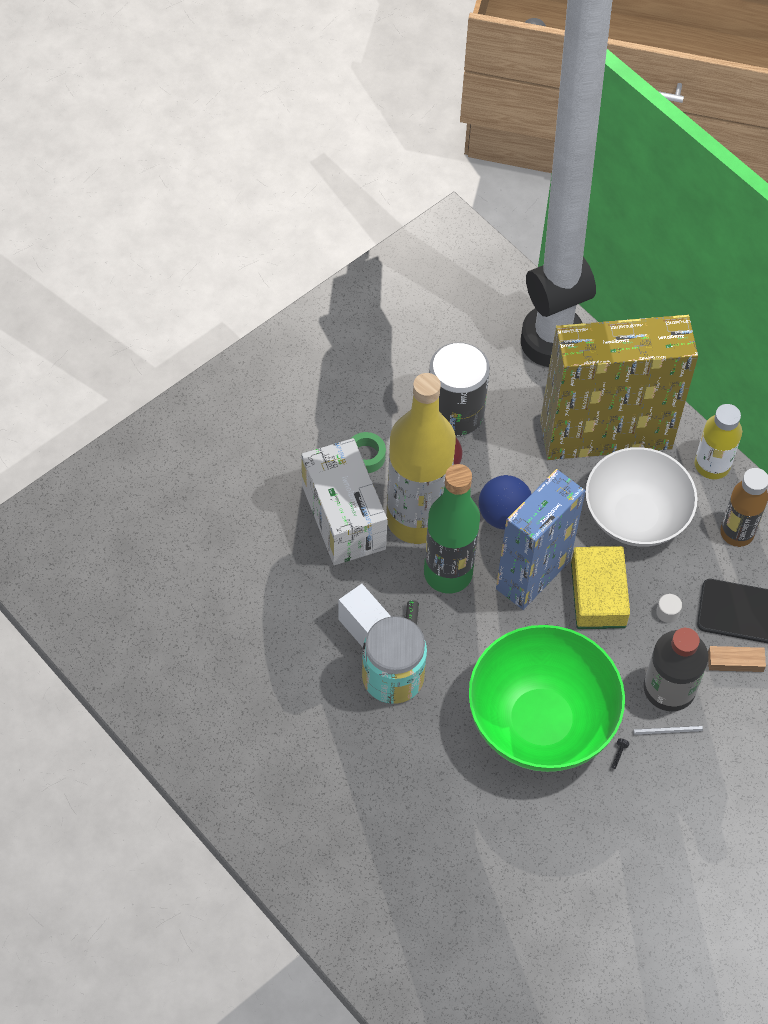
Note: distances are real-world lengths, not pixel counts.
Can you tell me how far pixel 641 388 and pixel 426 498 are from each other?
292 millimetres

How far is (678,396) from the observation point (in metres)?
2.50

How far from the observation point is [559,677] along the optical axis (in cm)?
244.1

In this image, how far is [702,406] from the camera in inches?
120.46

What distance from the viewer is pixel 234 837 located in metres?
2.34

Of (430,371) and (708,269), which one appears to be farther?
(708,269)

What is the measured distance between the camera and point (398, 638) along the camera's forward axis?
2366mm

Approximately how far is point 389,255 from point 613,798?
80.9 centimetres

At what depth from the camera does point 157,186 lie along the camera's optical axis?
3819mm

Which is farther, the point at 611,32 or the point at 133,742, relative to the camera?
the point at 611,32

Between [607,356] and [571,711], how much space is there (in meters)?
0.42

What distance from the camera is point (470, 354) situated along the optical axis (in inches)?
100.09

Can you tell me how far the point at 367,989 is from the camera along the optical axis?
2.26 m

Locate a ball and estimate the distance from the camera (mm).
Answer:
(502, 499), 2496 mm

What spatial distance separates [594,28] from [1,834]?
5.394 feet

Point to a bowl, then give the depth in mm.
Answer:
(546, 698), 2433 mm

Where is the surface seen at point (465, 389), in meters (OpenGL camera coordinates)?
(0.099, 0.149, -2.519)

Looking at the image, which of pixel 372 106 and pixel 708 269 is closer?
pixel 708 269

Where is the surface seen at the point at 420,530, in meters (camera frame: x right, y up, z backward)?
(0.044, -0.022, -2.506)
